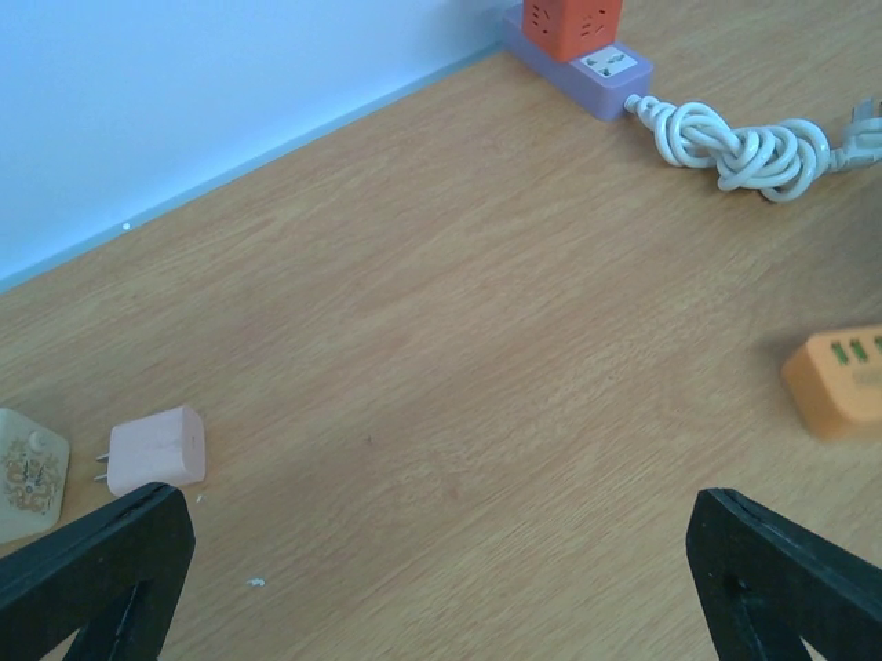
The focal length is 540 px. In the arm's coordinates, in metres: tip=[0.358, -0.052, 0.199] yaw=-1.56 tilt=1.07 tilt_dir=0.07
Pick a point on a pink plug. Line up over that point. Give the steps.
Pink plug: at (156, 449)
Going straight down, the gripper lands at: (487, 634)
Error right in the image ~ -0.174 m
Error up in the image ~ 0.085 m
Image right, in the arm's axes = (cos(yaw), sin(yaw)) = (cos(-1.56), sin(-1.56)) = (0.011, -1.000)
Image up, in the arm's axes = (-sin(yaw), cos(yaw)) = (1.000, 0.011)
Move = error right * image right + error up * image up = -0.174 * (0.011, -1.000) + 0.085 * (1.000, 0.011) = (0.083, 0.175) m
Goal = tip + move = (0.358, -0.052) + (0.083, 0.175) = (0.441, 0.123) m
Distance to move = sqrt(0.083**2 + 0.175**2) = 0.194 m
Lined up to begin with (within 0.02 m)? 0.194 >= 0.02, so no
